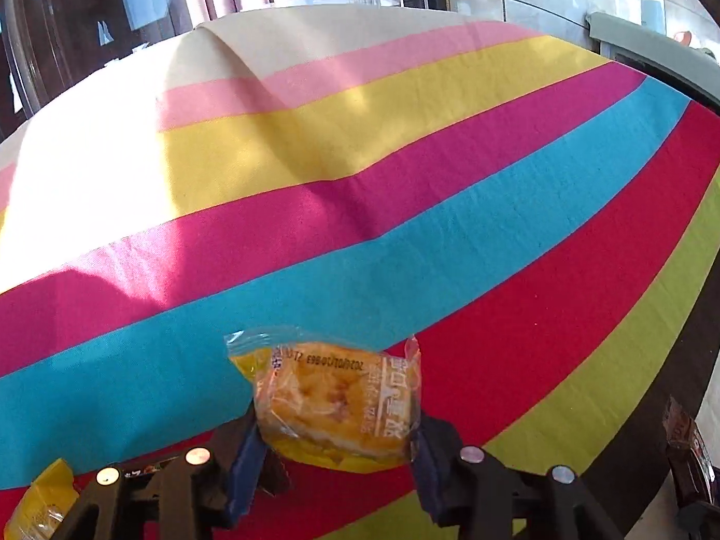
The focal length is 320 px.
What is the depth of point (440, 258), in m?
0.173
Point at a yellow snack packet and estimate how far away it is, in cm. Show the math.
Pixel: (333, 407)
Opposite edges: (253, 395), (419, 407)
Span in the image = √((419 - 253)² + (407 - 395)²) = 166 px
Real span ≈ 5.1 cm
Depth = focal length · real span / span in the image = 320 · 5.1 / 166 = 9.8 cm
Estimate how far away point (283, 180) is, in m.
0.142
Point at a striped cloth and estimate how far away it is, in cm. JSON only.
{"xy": [494, 192], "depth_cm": 17.4}
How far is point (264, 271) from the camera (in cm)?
15.0
